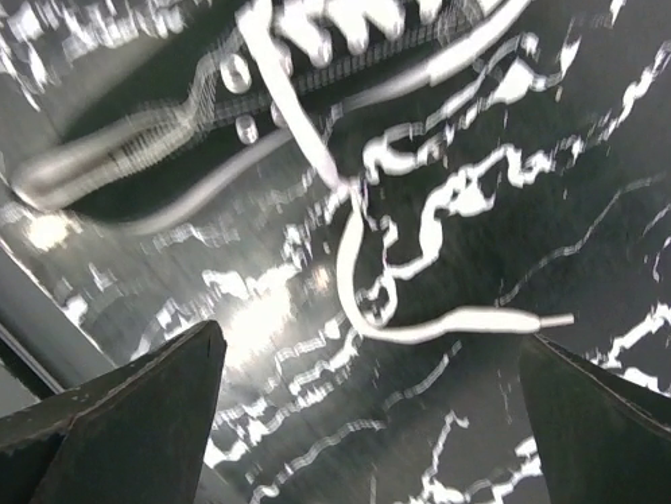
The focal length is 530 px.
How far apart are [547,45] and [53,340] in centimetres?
29.8

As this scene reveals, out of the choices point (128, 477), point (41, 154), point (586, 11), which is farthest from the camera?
point (41, 154)

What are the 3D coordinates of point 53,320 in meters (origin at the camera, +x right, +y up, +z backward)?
(-0.149, -0.036, -0.288)

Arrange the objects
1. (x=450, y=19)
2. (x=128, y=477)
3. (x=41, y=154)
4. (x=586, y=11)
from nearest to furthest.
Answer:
1. (x=128, y=477)
2. (x=450, y=19)
3. (x=586, y=11)
4. (x=41, y=154)

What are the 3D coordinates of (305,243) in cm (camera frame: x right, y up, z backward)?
(-1.5, 0.4, -27.4)

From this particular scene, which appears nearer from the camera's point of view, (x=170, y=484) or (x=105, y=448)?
(x=105, y=448)

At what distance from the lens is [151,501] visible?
10.5 cm

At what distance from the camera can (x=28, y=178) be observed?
20.6 cm

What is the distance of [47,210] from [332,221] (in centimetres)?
12.6

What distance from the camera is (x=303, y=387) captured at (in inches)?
11.08

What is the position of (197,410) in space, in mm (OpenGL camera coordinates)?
(-34, -39, -130)

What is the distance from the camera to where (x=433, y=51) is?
0.749 feet

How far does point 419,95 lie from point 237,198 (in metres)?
0.105

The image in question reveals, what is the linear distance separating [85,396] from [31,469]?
29mm

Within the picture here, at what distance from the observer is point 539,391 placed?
4.99 inches

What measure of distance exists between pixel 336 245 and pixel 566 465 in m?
0.179

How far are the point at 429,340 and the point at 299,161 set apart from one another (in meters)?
0.114

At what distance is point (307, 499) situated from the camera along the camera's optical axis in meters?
0.287

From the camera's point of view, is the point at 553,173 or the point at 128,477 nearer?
the point at 128,477

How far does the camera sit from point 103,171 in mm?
212

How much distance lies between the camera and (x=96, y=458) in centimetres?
8.5

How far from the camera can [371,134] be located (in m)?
0.267

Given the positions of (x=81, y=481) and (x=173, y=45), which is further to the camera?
(x=173, y=45)
